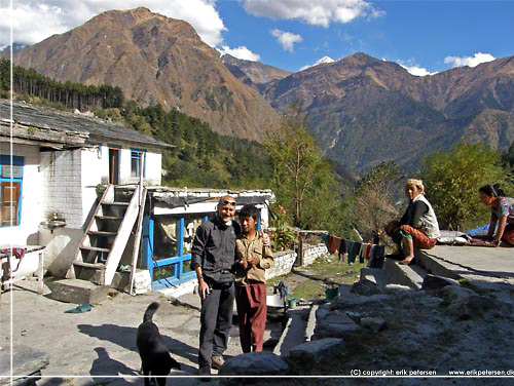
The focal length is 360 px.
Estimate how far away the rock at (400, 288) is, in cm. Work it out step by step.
Edge pixels: (385, 286), (412, 289)
Physical size ≈ 34.6 cm
Size in pixels = sqrt((412 - 385)^2 + (289 - 286)^2) = 27 px
Distance from the camera = focal length * physical size / size in pixels = 360 * 34.6 / 27 = 461.3 cm
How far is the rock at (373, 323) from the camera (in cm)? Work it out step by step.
Edge pixels: (360, 321), (385, 325)
Physical size ≈ 23.4 cm
Size in pixels = sqrt((385 - 360)^2 + (325 - 321)^2) = 25 px
Distance from the camera = focal length * physical size / size in pixels = 360 * 23.4 / 25 = 337.0 cm
